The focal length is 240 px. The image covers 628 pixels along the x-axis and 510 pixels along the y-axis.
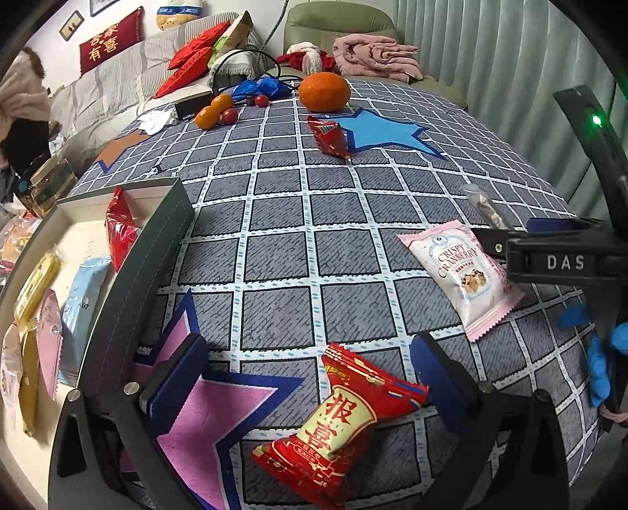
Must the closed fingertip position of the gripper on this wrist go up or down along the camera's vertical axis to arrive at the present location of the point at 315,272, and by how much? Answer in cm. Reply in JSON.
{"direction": "up", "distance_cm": 3.2}

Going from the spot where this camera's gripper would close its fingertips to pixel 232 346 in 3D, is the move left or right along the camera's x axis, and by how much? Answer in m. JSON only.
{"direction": "left", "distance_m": 0.038}

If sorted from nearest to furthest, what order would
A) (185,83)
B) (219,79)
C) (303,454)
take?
1. (303,454)
2. (219,79)
3. (185,83)

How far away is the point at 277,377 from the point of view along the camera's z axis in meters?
0.103

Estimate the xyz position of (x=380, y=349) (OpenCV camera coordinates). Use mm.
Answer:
(35, 40, 110)

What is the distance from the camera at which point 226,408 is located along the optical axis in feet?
0.305

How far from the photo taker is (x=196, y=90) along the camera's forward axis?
84.6 centimetres

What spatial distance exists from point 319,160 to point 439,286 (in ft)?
0.493

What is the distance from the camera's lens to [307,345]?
0.113 m

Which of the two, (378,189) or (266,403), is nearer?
(266,403)

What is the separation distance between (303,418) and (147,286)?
109 millimetres

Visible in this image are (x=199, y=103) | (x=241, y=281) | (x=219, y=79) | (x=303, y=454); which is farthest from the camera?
(x=219, y=79)

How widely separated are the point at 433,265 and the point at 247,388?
4.67 inches

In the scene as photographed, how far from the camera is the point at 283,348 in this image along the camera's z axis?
11.2 cm

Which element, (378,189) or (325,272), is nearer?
(325,272)

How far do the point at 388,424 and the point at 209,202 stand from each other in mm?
190

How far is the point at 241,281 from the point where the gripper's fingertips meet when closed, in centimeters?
4.7

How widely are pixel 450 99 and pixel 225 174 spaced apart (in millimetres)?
1169

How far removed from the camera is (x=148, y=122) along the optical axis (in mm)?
312

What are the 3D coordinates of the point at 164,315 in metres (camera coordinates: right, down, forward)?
(-0.083, 0.027, 0.120)

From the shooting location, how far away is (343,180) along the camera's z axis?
187 mm

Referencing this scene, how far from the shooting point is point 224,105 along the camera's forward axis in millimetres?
304

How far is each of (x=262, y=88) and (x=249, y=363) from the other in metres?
0.424

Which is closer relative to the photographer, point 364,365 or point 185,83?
point 364,365

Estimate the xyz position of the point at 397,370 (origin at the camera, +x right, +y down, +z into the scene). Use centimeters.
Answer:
(4.3, 4.9, 10.4)

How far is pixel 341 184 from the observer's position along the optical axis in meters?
0.184

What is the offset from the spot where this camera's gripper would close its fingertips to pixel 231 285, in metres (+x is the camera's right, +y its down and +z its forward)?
(-0.044, -0.025, 0.001)
